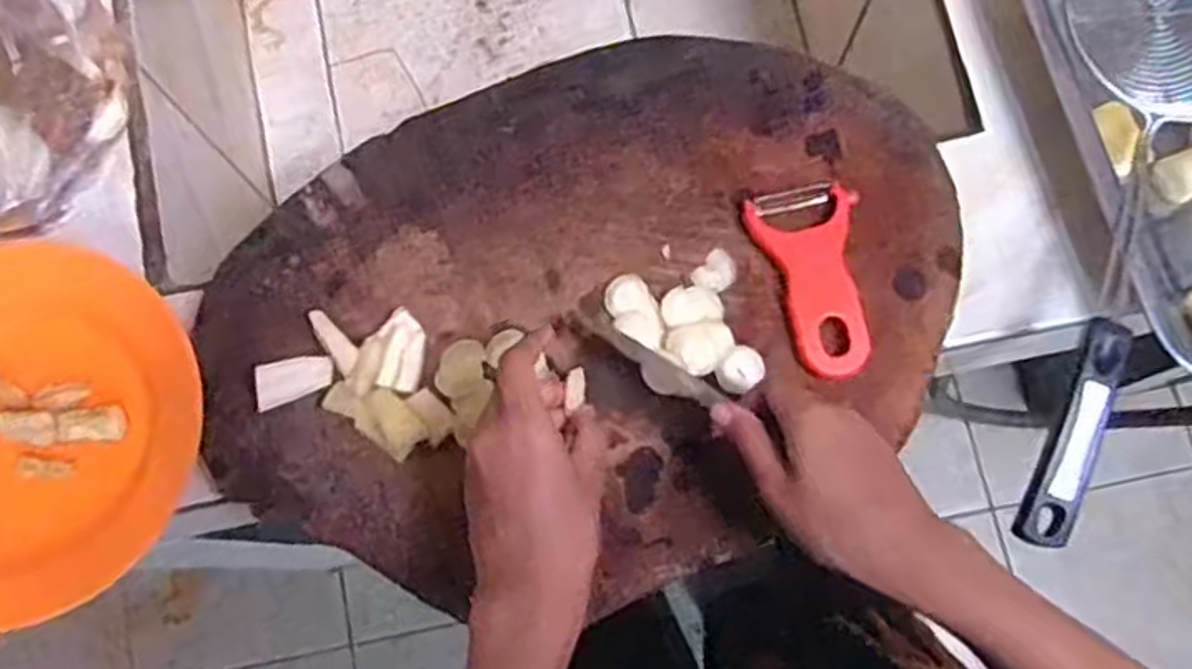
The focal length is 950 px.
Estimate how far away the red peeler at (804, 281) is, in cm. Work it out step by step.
Endpoints: (804, 186), (823, 378)
Actual span ~ 11.0 cm
Span in the image = sqrt((823 - 804)**2 + (378 - 186)**2) = 193 px
Distance from the camera = focal length * actual span / span in the image = 950 * 11.0 / 193 = 54.1 cm
